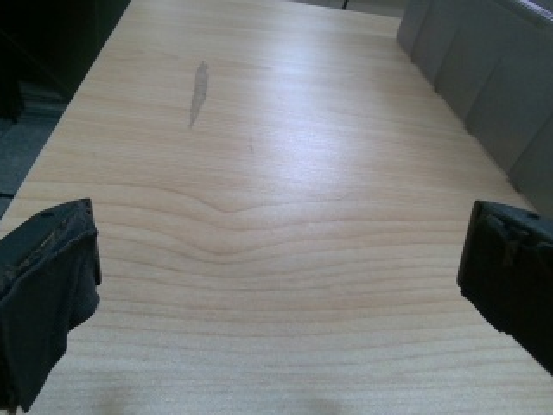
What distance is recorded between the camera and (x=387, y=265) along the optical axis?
0.16 m

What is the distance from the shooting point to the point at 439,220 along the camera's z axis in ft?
0.63

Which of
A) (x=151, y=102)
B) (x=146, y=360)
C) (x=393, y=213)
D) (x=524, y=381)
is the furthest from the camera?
(x=151, y=102)

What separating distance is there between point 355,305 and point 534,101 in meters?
0.16

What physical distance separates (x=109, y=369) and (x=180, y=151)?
112mm

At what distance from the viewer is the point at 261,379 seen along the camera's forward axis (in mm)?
115

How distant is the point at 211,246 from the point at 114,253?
3.7 cm

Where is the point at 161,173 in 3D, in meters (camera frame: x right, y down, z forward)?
(-0.054, -0.016, 0.173)

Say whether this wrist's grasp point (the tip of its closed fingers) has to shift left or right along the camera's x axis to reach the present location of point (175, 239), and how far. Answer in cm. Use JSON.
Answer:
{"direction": "left", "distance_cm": 4.0}

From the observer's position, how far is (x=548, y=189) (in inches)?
8.13

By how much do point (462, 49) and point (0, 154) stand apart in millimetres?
1120

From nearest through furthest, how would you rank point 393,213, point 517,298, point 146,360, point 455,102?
point 517,298, point 146,360, point 393,213, point 455,102

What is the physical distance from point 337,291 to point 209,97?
14.9 cm

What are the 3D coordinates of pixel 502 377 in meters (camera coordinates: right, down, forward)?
(0.077, 0.058, 0.135)

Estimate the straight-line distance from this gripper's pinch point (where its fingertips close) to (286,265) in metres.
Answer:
0.04

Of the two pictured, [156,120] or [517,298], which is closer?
[517,298]

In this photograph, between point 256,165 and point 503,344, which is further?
point 256,165

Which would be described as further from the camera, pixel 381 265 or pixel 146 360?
pixel 381 265

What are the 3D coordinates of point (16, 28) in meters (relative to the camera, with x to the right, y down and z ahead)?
(-0.707, -0.488, 0.951)

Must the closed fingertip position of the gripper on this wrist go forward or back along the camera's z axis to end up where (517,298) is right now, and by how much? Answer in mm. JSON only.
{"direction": "back", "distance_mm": 34}

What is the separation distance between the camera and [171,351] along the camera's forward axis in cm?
11.5

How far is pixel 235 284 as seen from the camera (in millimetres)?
138

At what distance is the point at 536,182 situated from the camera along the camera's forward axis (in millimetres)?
213

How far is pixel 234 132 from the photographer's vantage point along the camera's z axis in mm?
211

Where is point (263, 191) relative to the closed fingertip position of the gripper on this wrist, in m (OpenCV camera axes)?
(-0.005, -0.010, 0.068)

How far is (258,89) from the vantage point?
255 mm

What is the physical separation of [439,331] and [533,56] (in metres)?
0.17
